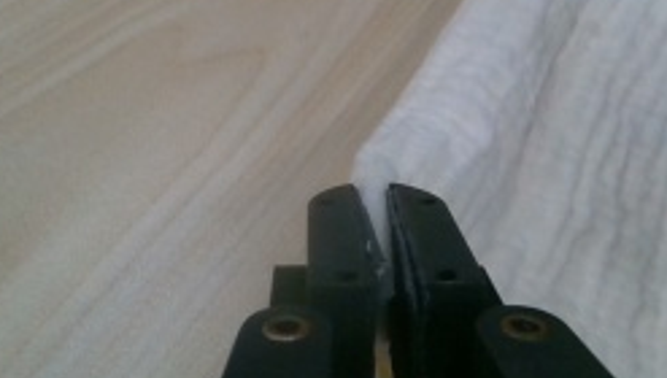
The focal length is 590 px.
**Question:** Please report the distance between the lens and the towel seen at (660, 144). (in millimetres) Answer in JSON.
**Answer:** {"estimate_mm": 180}

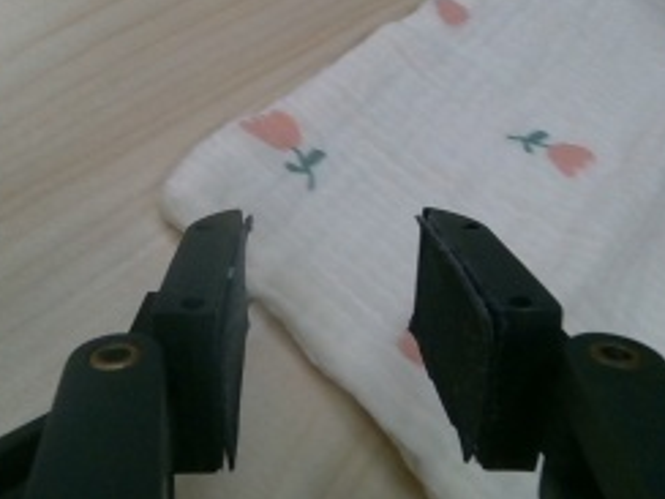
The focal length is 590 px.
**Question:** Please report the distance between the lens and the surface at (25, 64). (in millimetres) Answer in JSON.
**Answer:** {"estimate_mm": 163}

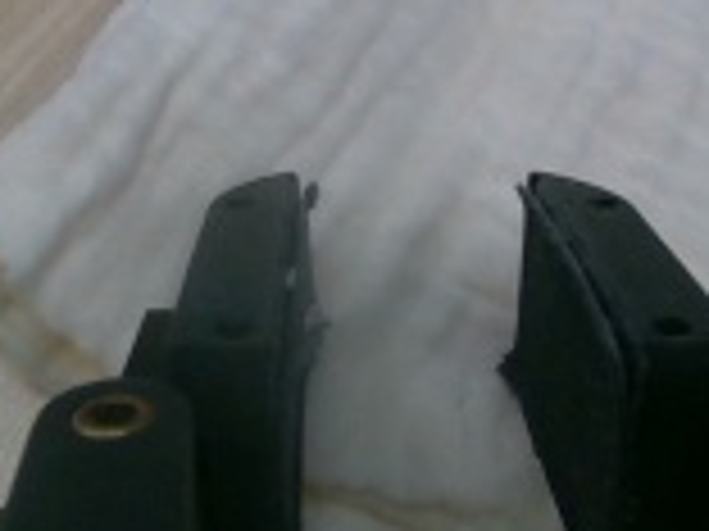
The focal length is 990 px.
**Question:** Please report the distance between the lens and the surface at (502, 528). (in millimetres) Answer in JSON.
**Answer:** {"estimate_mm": 92}

